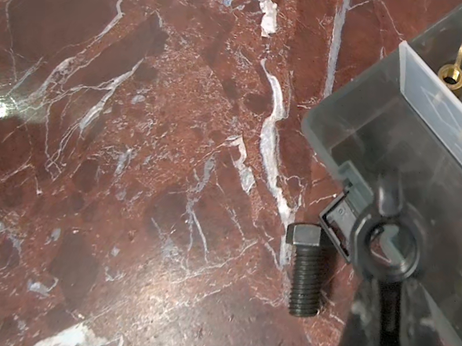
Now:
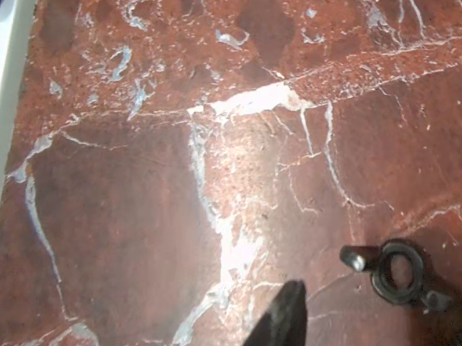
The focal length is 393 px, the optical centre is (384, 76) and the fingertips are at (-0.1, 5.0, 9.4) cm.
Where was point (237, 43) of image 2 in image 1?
[46, 290]
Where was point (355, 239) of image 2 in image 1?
out of view
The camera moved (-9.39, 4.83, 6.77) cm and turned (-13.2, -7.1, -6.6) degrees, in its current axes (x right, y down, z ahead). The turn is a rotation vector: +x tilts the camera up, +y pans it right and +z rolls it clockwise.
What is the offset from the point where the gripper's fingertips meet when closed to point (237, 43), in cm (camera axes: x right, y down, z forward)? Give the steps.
Same point in image 1: (46, 290)
Lens distortion: small
With the camera's turn undone = (46, 290) rotated by (13.2, 7.1, 6.6) degrees = (130, 141)
Parallax in x = 130 - 237 = -107 px
Pixels from centre = 130 - 384 = -254 px
Depth = (focal length * move right - pixels from centre * move ahead) / parallax = (393 * (-9.39) - (-254) * 6.77) / (-107) = (-3690.27 - (-1719.58)) / (-107) = -1970.69 / (-107) = 18.4 cm
Right of the camera = (x - centre x) * depth / focal length = (237 - 384) * 18.4 / 393 = -6.9 cm
Down from the camera = (y - centre y) * depth / focal length = (43 - 76) * 18.4 / 393 = -1.5 cm
Offset = (right, down, depth) - fingertips = (-6.9, -1.5, 18.4) - (-0.1, 5.0, 9.4) = (-6.8, -6.5, 9.0) cm
Between the fingers? no
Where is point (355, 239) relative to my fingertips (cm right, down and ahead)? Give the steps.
Same point in image 1: out of view, so can't triangulate
Estimated depth ≈ 15.2 cm
Right of the camera ≈ -1.1 cm
Down from the camera ≈ 5.9 cm
Offset = (right, down, depth) - fingertips = (-1.1, 5.9, 15.2) - (-0.1, 5.0, 9.4) = (-1.0, 0.9, 5.8) cm
Between the fingers? no
